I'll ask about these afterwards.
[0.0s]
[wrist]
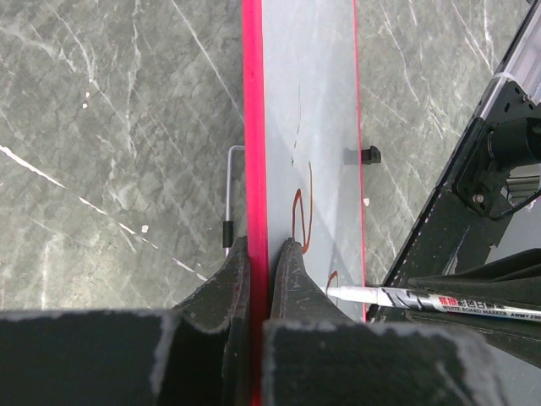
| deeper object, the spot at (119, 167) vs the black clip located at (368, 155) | The black clip located at (368, 155). |
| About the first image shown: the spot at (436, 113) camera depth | 46.7cm. |
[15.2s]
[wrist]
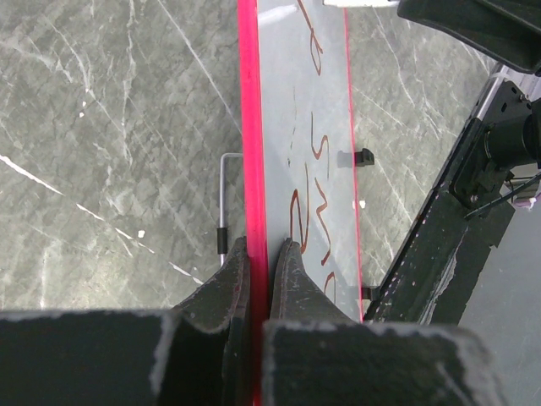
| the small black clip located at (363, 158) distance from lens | 40.6cm. |
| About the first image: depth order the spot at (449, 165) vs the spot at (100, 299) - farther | The spot at (449, 165). |
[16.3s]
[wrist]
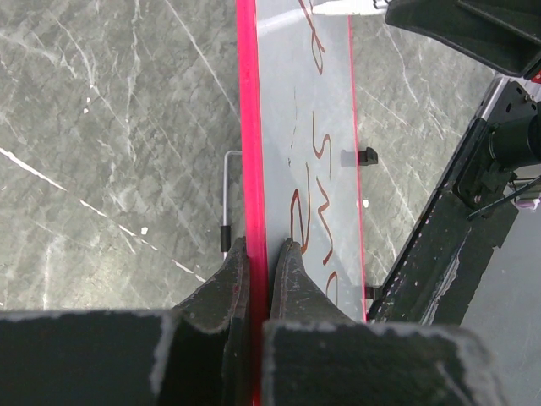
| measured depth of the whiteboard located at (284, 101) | 15.3cm. |
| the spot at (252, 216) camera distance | 12.0cm. |
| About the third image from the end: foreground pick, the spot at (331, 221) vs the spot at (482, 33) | The spot at (331, 221). |
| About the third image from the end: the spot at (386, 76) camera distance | 44.2cm. |
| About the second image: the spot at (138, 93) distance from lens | 35.5cm. |
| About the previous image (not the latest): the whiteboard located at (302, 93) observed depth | 18.7cm. |
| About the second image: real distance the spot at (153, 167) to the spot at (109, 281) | 11.3cm. |
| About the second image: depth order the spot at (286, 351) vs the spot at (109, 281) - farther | The spot at (109, 281). |
